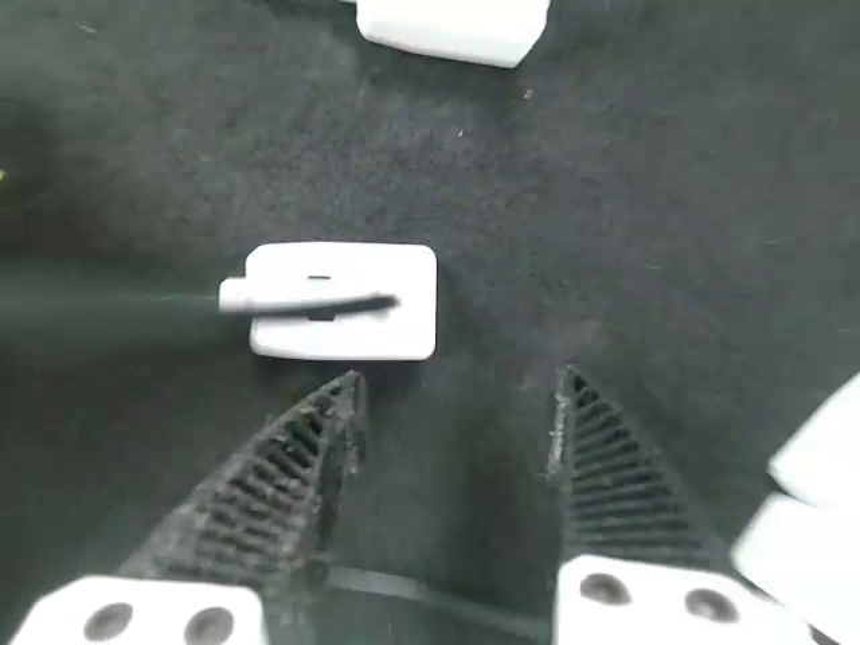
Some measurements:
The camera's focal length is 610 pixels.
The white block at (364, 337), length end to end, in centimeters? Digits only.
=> 5.8
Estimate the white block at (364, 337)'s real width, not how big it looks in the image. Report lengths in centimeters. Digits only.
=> 3.2
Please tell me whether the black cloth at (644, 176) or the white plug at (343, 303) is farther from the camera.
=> black cloth
